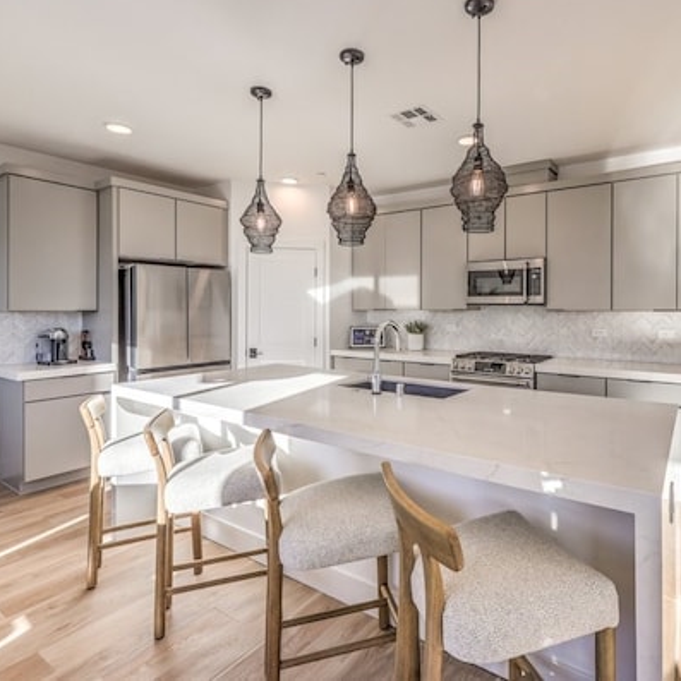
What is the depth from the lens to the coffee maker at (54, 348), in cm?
384.2
